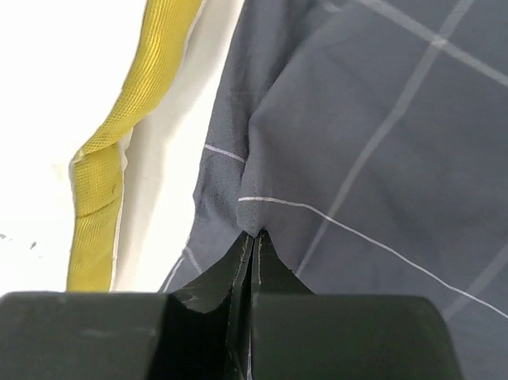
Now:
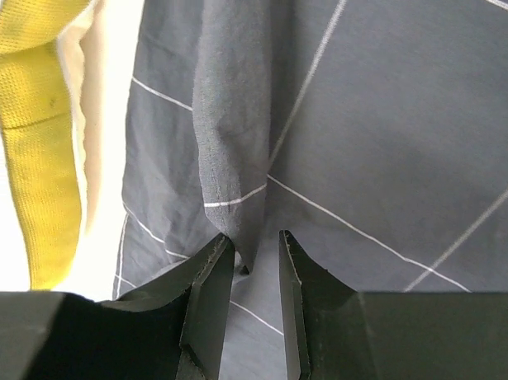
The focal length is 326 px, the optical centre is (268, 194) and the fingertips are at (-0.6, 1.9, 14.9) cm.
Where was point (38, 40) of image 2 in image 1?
[114, 140]
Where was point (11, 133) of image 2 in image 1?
[82, 221]
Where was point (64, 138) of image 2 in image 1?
[112, 220]
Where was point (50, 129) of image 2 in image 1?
[107, 213]
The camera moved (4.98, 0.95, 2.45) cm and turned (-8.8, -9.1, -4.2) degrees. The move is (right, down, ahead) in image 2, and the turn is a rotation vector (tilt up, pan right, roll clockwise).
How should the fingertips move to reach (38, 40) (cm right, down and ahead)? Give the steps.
Match in image 1: (114, 140)
Lens distortion: small
With the camera's turn undone = (114, 140) rotated by (8.8, 9.1, 4.2) degrees = (175, 82)
Disparity in x = 175 - 38 = 137 px
Pixels from centre = 175 - 268 = -93 px
Depth = (focal length × move right - pixels from centre × move ahead) / disparity = (326 × 4.98 - (-93) × 2.45) / 137 = (1623.48 - (-227.85)) / 137 = 1851.33 / 137 = 13.5 cm
Right of the camera ≈ -9.7 cm
Down from the camera ≈ -6.5 cm
Offset = (right, down, depth) - fingertips = (-9.7, -6.5, 13.5) - (-0.6, 1.9, 14.9) = (-9.1, -8.4, -1.4) cm
Between the fingers? no
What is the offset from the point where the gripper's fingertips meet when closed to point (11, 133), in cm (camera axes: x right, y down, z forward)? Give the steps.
Match in image 1: (82, 221)
Lens distortion: small
With the camera's turn undone = (82, 221) rotated by (8.8, 9.1, 4.2) degrees = (146, 160)
Disparity in x = 146 - 11 = 135 px
Pixels from centre = 146 - 268 = -122 px
Depth = (focal length × move right - pixels from centre × move ahead) / disparity = (326 × 4.98 - (-122) × 2.45) / 135 = (1623.48 - (-298.9)) / 135 = 1922.38 / 135 = 14.2 cm
Right of the camera ≈ -11.4 cm
Down from the camera ≈ -2.7 cm
Offset = (right, down, depth) - fingertips = (-11.4, -2.7, 14.2) - (-0.6, 1.9, 14.9) = (-10.8, -4.6, -0.7) cm
Between the fingers? no
